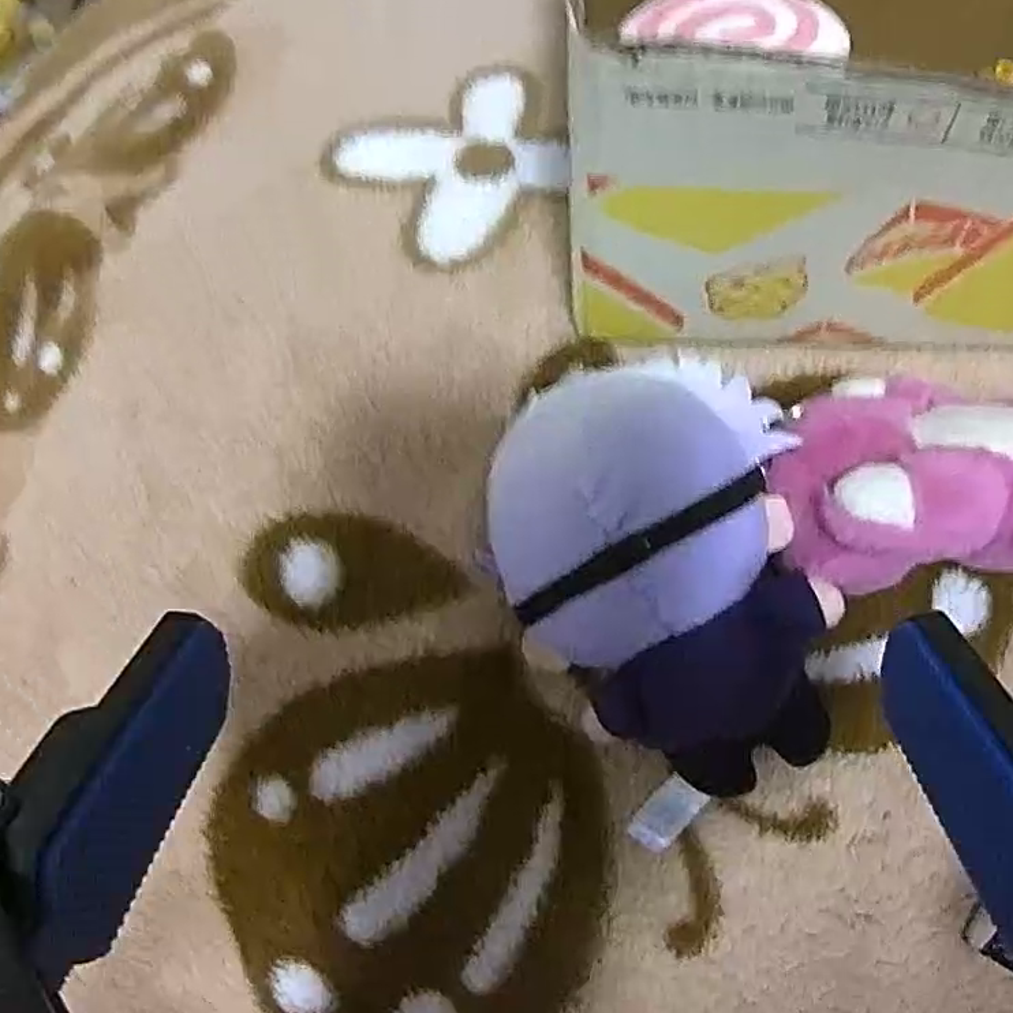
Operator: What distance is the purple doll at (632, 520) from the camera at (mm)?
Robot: 177 mm.
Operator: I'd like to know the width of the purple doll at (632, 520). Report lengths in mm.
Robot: Around 62 mm across.
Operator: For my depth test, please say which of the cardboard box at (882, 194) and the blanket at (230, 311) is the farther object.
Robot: The blanket is the more distant one.
